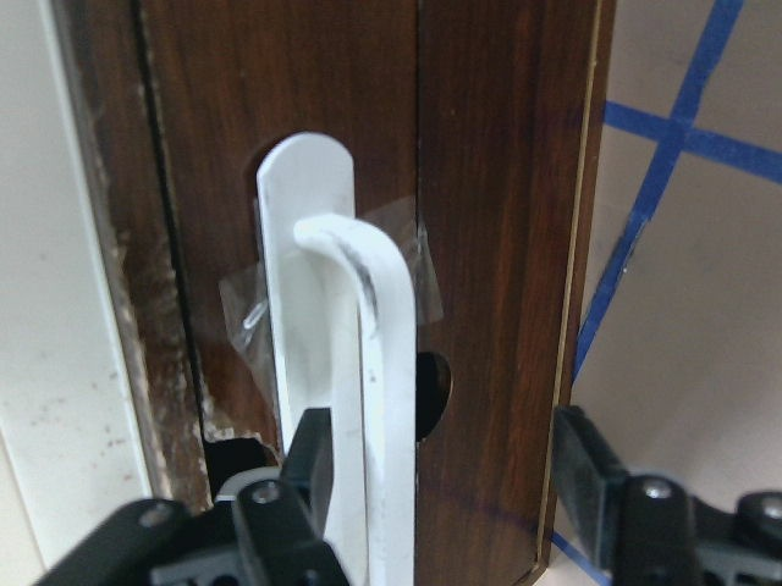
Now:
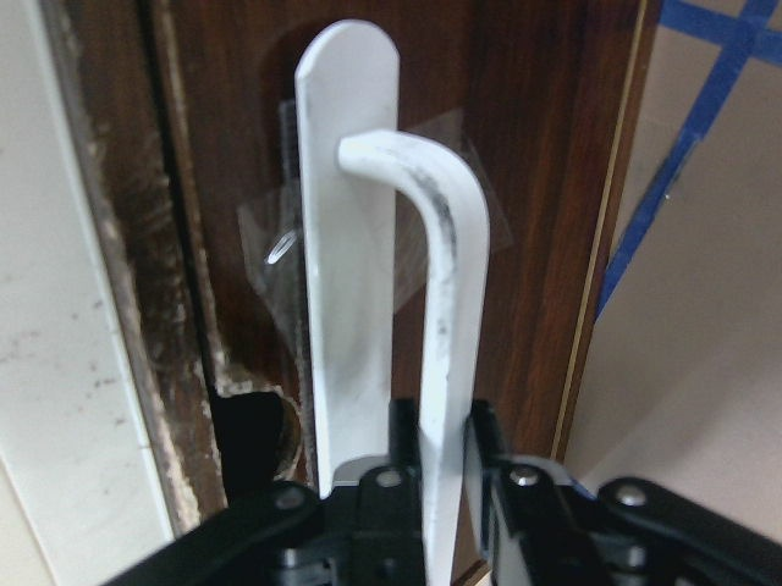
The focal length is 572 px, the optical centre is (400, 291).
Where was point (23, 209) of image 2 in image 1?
[59, 300]
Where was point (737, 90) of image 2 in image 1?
[675, 178]
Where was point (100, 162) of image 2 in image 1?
[121, 263]
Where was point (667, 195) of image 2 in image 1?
[625, 269]
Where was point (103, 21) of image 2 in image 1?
[127, 158]
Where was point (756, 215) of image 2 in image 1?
[703, 285]
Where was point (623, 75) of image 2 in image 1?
[575, 166]
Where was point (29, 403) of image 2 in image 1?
[53, 460]
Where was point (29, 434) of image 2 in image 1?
[52, 486]
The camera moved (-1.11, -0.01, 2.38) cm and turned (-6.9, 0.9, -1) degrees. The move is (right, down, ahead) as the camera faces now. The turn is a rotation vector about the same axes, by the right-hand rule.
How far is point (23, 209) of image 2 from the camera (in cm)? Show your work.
Match in image 1: (59, 300)
Lens distortion: small
Corrected for the turn = (59, 300) rotated by (6.9, -0.9, 1) degrees = (45, 225)
Shift in x = 45 - 23 = 22 px
Pixels from centre = 45 - 400 = -355 px
Depth = (focal length * move right - pixels from centre * move ahead) / shift = (572 * (-1.11) - (-355) * 2.38) / 22 = (-634.92 - (-844.9)) / 22 = 209.98 / 22 = 9.5 cm
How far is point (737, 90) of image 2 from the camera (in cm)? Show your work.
Match in image 1: (675, 178)
Lens distortion: small
Corrected for the turn = (675, 178) rotated by (6.9, -0.9, 1) degrees = (675, 110)
Shift in x = 675 - 737 = -62 px
Pixels from centre = 675 - 400 = 275 px
Depth = (focal length * move right - pixels from centre * move ahead) / shift = (572 * (-1.11) - 275 * 2.38) / (-62) = (-634.92 - 654.5) / (-62) = -1289.42 / (-62) = 20.8 cm
